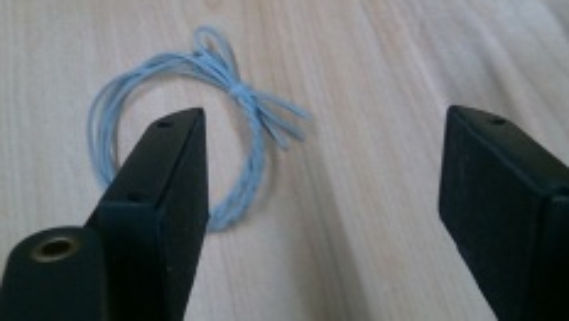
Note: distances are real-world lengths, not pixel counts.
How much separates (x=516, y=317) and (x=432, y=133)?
0.09m

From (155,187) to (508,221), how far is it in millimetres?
51

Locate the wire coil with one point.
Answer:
(236,209)

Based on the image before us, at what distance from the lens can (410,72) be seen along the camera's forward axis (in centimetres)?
16.4

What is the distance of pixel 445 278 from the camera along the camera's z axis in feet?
0.48

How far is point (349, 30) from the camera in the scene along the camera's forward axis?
170 millimetres

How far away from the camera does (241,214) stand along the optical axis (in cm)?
15.6

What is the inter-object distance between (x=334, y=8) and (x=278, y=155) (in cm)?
5.4

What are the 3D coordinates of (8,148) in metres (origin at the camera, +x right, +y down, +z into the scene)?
(-0.089, -0.004, 0.171)

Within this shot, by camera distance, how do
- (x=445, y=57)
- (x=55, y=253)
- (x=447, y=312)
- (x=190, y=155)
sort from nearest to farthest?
(x=55, y=253) < (x=190, y=155) < (x=447, y=312) < (x=445, y=57)

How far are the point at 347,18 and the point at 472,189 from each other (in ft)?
0.32

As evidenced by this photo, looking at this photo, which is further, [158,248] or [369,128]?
[369,128]

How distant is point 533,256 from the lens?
0.07m

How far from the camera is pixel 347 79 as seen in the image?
0.544 feet

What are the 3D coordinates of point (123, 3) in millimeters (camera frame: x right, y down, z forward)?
(-56, -55, 182)

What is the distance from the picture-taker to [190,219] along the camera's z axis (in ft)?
0.29

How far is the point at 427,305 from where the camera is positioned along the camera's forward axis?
0.476 ft
